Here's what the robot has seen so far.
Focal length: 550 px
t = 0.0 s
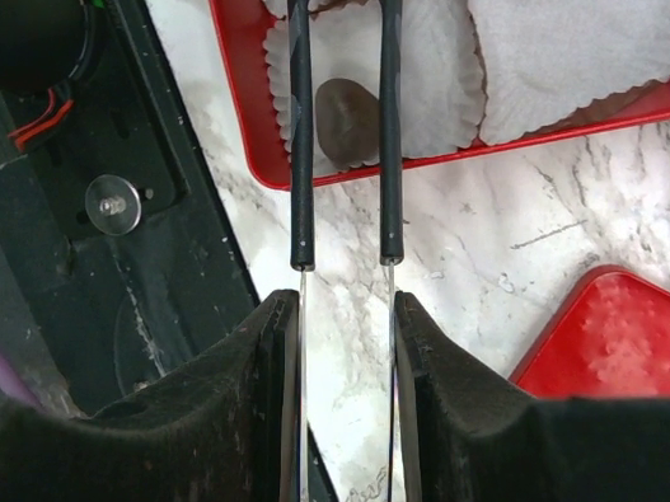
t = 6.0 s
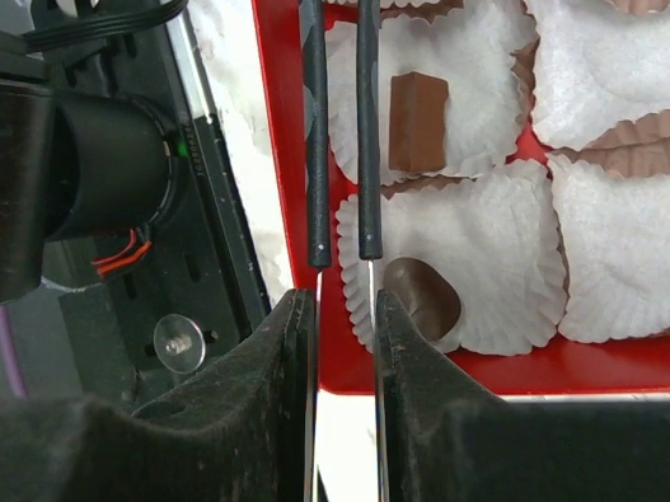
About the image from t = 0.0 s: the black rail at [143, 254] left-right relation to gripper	left
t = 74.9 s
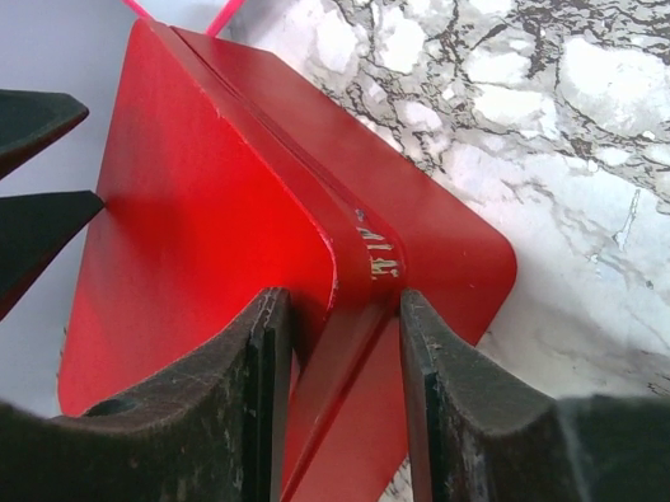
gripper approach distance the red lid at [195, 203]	49 millimetres
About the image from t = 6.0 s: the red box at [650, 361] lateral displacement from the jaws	92 millimetres to the right
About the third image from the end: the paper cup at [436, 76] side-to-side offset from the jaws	34 millimetres to the right
